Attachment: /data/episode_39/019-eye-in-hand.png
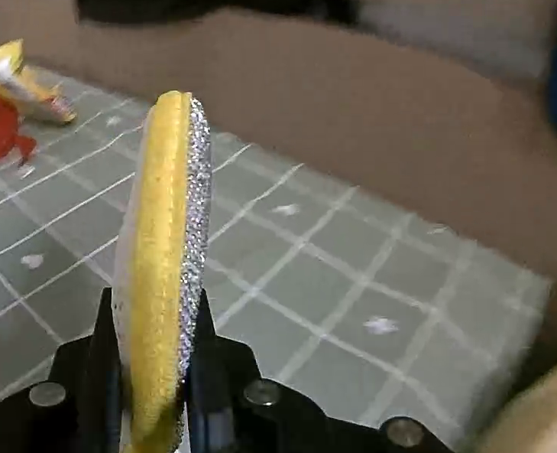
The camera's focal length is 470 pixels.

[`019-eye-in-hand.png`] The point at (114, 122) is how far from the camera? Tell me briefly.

The point at (114, 122) sits 395 millimeters from the camera.

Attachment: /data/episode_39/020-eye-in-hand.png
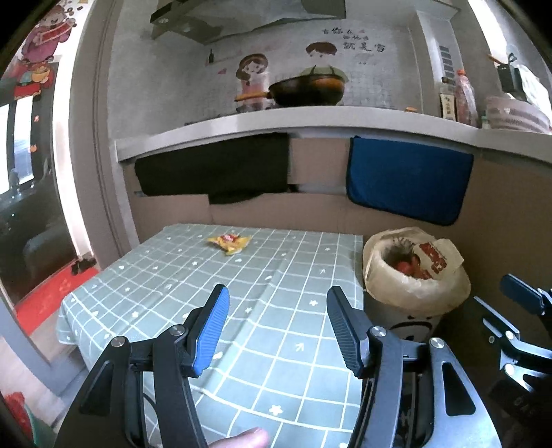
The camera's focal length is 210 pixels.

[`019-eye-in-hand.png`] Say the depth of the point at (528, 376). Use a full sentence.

The distance between the lens and the point at (528, 376) is 239 millimeters.

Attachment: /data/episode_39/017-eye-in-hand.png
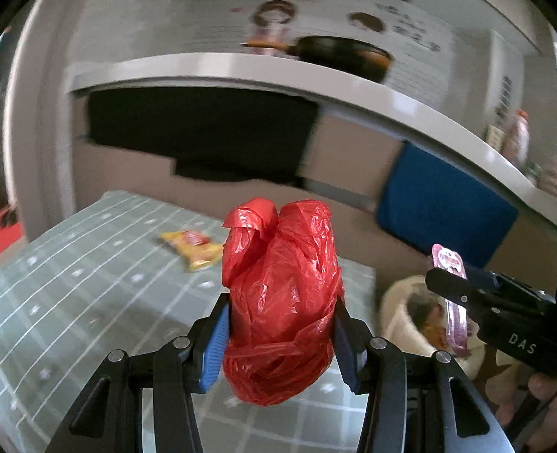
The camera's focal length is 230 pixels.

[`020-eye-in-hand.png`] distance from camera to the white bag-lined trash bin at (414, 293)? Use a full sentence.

The scene depth at the white bag-lined trash bin at (414, 293) is 307 millimeters.

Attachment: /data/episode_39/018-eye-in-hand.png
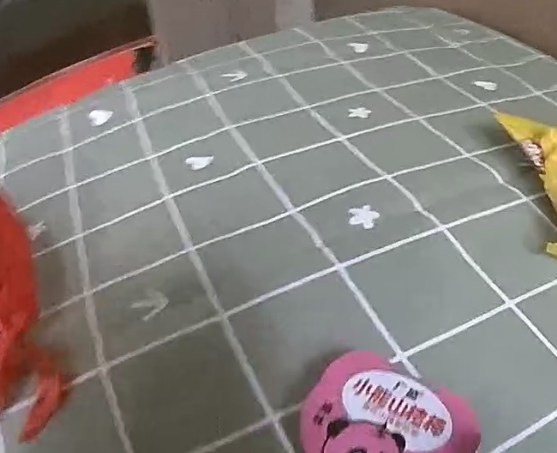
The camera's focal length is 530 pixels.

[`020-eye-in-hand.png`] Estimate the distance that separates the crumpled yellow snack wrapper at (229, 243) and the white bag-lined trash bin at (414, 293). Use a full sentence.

The straight-line distance between the crumpled yellow snack wrapper at (229, 243) and the white bag-lined trash bin at (414, 293) is 436 millimeters.

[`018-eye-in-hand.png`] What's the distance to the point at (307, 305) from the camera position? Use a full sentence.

The distance between the lens and the point at (307, 305) is 195 millimeters.

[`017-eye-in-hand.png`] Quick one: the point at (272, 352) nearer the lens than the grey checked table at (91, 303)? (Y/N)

Y

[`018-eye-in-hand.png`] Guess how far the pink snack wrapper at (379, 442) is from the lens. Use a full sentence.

The depth of the pink snack wrapper at (379, 442) is 123 millimeters.

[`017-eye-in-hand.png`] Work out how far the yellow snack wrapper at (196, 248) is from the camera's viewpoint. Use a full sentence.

Measured from the camera, the yellow snack wrapper at (196, 248) is 352 millimeters away.

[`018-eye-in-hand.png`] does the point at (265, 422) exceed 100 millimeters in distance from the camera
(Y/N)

Y

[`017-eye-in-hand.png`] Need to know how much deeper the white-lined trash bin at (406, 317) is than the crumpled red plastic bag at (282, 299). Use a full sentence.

The offset in depth of the white-lined trash bin at (406, 317) relative to the crumpled red plastic bag at (282, 299) is 198 millimeters.

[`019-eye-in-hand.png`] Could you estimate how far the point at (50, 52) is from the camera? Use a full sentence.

Measured from the camera, the point at (50, 52) is 486 millimeters away.

